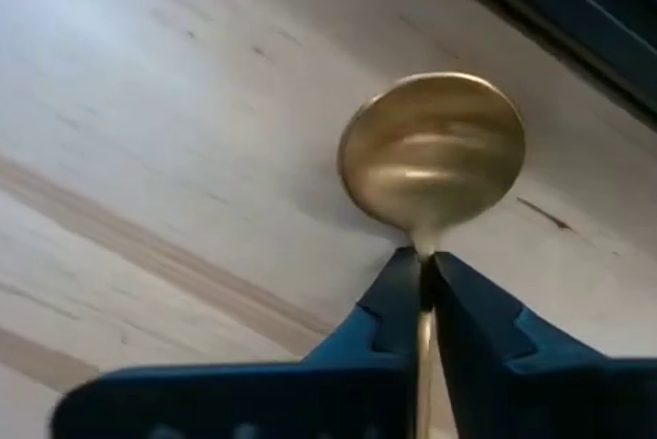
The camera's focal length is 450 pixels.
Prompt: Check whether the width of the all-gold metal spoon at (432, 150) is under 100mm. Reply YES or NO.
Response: YES

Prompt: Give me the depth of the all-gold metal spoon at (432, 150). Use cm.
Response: 10.3cm, roughly.

